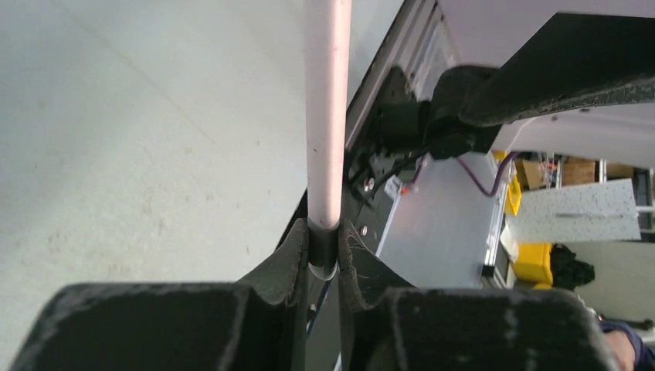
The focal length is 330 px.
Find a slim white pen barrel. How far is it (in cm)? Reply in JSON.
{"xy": [327, 116], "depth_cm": 10.0}
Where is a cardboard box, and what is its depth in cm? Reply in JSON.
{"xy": [531, 171], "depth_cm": 355.0}
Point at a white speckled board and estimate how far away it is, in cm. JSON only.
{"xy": [575, 212], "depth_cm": 345.1}
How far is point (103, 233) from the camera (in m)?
0.204
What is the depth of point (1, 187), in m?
0.171
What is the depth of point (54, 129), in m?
0.187
